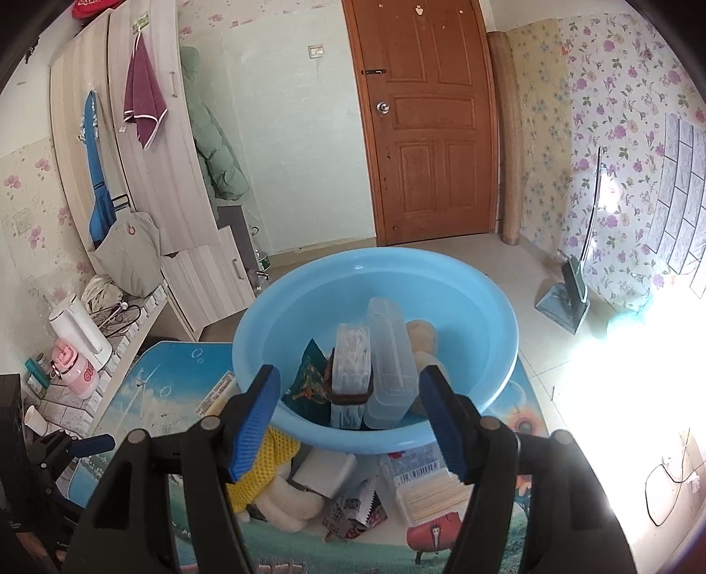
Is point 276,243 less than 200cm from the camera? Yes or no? yes
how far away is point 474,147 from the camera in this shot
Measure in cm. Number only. 138.6
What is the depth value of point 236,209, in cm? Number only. 123.8
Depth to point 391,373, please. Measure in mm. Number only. 191
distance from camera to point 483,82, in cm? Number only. 112.2
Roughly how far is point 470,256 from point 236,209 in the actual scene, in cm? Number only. 135.1
